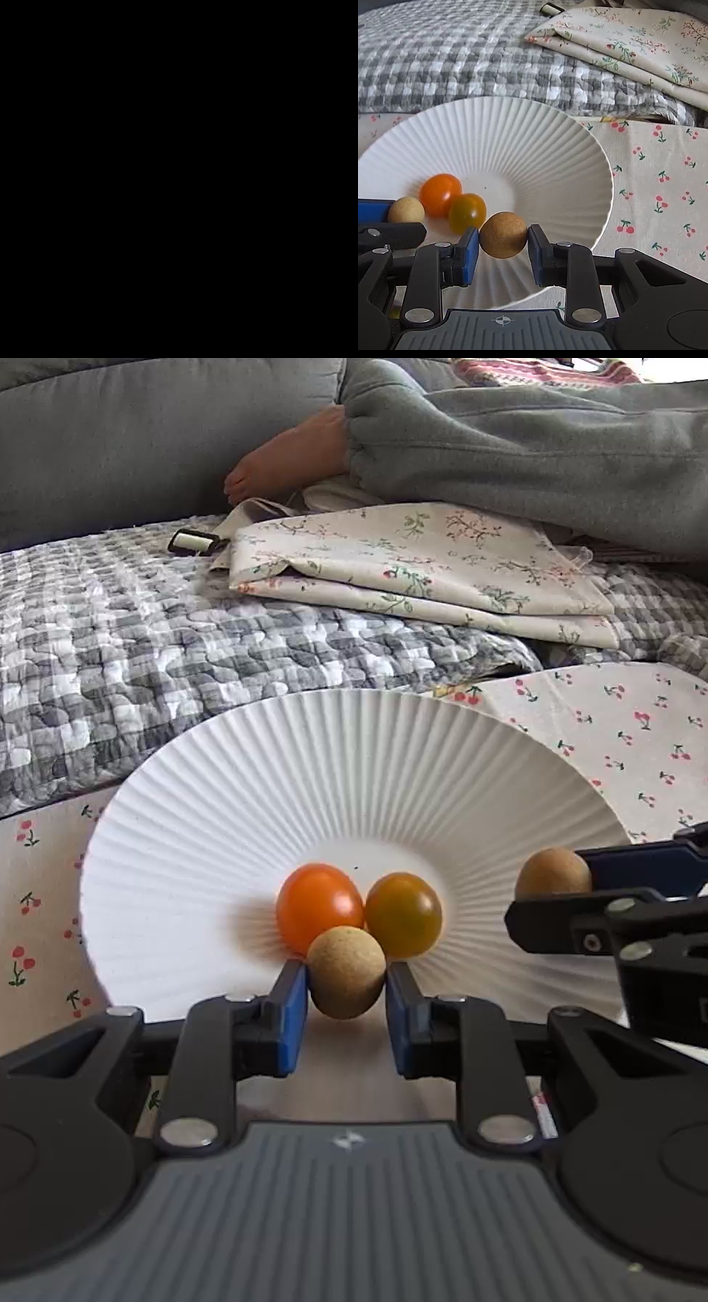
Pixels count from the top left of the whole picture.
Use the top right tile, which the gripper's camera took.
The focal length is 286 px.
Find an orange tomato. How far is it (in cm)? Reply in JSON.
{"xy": [441, 190], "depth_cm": 22.1}
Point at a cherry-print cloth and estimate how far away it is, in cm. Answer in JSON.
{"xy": [695, 190], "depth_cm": 21.9}
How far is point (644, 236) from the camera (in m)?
0.20
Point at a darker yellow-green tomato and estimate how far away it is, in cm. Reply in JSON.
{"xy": [468, 211], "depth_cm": 20.6}
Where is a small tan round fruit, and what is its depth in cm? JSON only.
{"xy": [406, 209], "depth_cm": 18.4}
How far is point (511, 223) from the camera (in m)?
0.13
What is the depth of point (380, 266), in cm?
7.7
